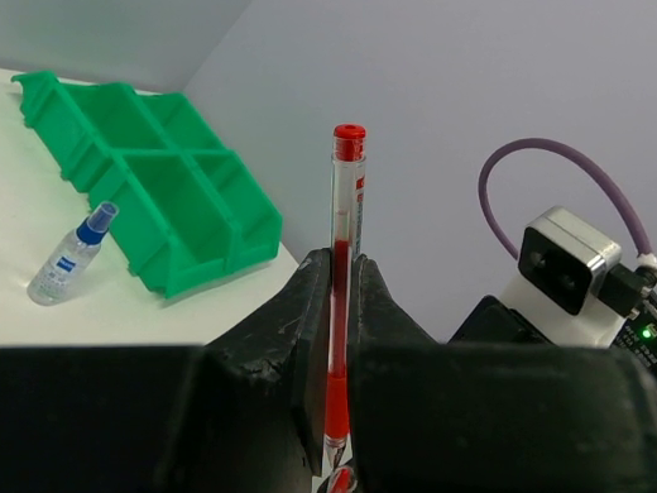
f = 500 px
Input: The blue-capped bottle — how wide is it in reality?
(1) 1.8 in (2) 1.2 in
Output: 2
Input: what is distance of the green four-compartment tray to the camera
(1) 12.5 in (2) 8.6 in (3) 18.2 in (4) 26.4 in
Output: 4
